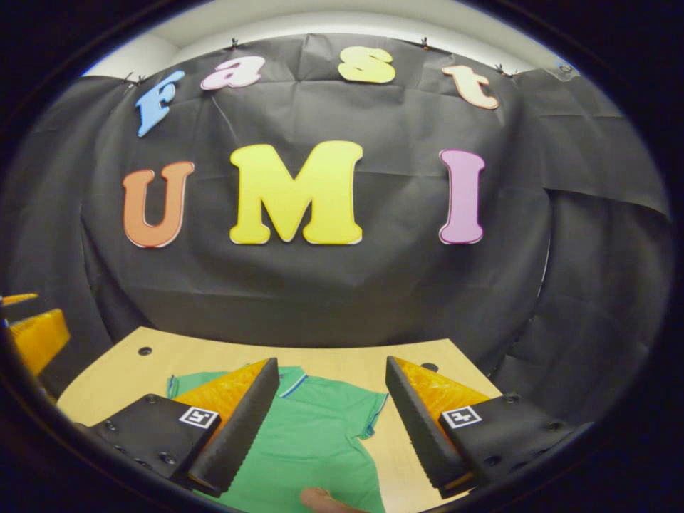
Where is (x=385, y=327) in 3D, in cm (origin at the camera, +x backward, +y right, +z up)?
(-65.2, 13.2, -24.1)

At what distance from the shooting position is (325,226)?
0.575 m

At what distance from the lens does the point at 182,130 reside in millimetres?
496

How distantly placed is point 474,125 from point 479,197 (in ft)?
1.015

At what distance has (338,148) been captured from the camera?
0.557 metres

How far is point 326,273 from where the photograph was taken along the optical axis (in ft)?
1.953

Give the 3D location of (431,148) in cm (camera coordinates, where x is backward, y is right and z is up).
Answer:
(-57.1, 26.7, 36.2)

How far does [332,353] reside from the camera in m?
0.618

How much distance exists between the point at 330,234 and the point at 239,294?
31.9cm

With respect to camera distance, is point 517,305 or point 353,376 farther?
point 517,305

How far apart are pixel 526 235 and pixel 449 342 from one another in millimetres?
507

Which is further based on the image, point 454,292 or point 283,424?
point 454,292

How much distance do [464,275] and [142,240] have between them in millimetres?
1021

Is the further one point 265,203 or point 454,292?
point 454,292

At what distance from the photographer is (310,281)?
0.597 metres

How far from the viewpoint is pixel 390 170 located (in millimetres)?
571

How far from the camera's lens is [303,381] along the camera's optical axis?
48.0cm

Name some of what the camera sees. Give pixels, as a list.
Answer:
- table (109, 381)
- shirt (308, 445)
